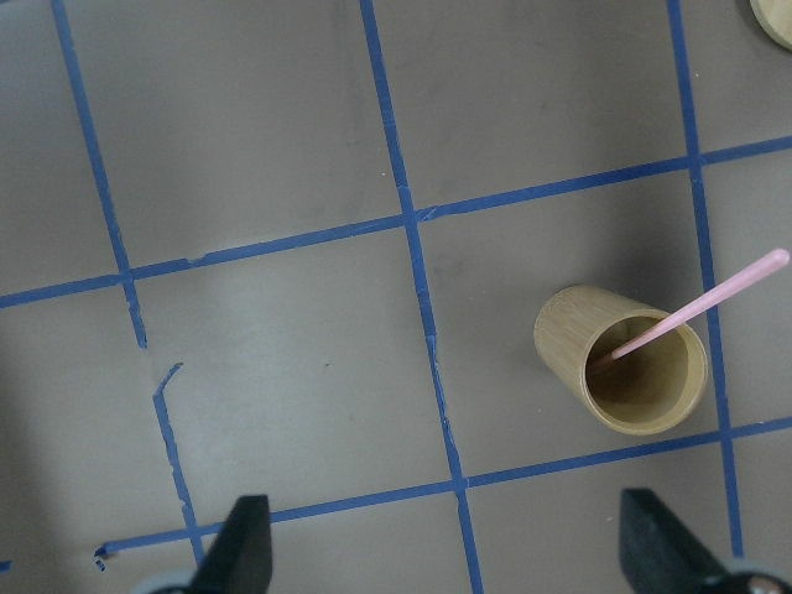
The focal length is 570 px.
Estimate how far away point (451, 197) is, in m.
0.474
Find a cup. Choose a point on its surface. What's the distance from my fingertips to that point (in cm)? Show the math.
Where the fingertips would meet: pixel (441, 508), depth ~ 16.0 cm
Cup: pixel (647, 392), depth ~ 41.0 cm
Ahead = object depth - fingertip depth = 41.0 - 16.0 = 25.0 cm
Right of the fingertips ~ 16.5 cm
Down from the fingertips ~ 1.1 cm
Straight-line distance = sqrt(ahead**2 + right**2 + down**2) = sqrt(25.0**2 + 16.5**2 + 1.1**2) = 30.0 cm
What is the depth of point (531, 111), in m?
0.463
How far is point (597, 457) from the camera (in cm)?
50.5
